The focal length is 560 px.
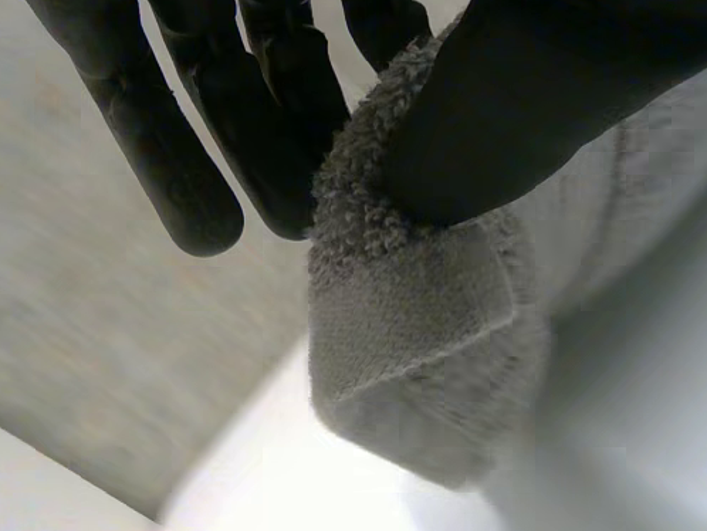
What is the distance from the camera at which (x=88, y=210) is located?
0.629 metres

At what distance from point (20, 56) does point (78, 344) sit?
0.324 metres

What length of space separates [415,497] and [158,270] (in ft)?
1.380

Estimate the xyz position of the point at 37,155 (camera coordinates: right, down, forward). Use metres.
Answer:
(-0.347, -0.121, 0.605)

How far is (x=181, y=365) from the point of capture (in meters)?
0.684

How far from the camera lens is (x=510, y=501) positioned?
318 millimetres

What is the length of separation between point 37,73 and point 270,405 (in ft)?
1.485

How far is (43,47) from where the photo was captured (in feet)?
1.942

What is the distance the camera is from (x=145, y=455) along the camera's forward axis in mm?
686

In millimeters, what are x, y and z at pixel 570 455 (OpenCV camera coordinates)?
(118, 104, 306)

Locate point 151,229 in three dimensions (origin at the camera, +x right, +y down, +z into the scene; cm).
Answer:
(-23.7, -4.3, 65.2)

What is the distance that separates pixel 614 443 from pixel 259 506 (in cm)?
35.3

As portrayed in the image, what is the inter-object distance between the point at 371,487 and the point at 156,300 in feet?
1.217

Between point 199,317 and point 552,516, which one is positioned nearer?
point 552,516

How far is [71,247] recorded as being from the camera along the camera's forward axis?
0.629 meters

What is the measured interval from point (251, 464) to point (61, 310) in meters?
0.279

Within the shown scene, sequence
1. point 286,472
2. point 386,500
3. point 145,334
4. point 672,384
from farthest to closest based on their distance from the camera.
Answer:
point 145,334 > point 286,472 > point 386,500 > point 672,384

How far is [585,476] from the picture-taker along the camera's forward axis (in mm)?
292

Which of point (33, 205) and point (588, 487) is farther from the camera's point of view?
point (33, 205)

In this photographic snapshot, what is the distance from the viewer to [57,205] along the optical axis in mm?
618

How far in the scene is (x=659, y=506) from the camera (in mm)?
255

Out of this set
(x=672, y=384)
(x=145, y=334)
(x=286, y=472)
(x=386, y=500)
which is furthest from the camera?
(x=145, y=334)

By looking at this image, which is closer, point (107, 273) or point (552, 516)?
point (552, 516)
